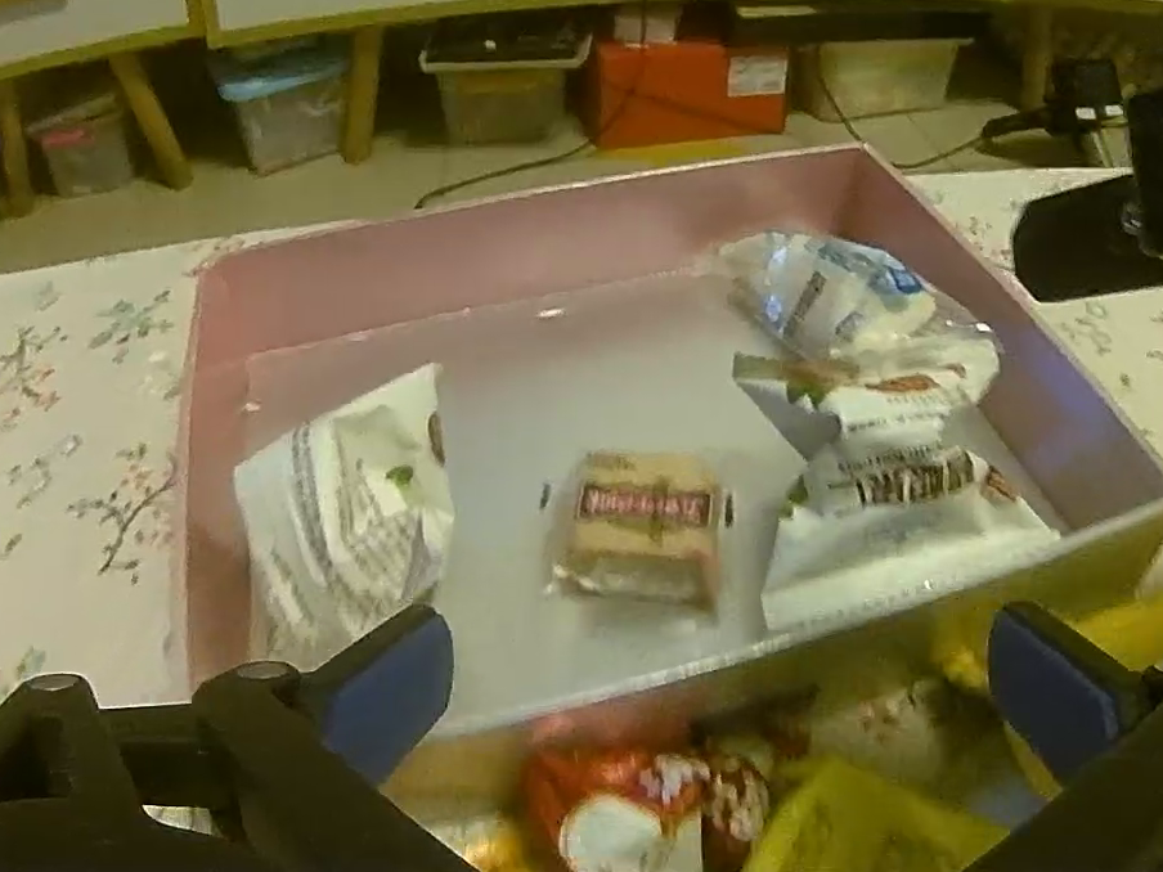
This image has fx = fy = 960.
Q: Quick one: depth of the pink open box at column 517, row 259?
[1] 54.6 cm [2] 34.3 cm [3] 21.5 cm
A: 2
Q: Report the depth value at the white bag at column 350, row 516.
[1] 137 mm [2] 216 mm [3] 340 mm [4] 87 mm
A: 2
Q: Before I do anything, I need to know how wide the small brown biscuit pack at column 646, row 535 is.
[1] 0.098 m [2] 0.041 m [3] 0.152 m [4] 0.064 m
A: 2
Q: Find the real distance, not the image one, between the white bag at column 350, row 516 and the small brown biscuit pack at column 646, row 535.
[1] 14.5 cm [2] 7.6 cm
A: 2
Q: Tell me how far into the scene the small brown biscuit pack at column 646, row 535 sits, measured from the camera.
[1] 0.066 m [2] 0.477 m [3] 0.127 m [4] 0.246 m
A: 4
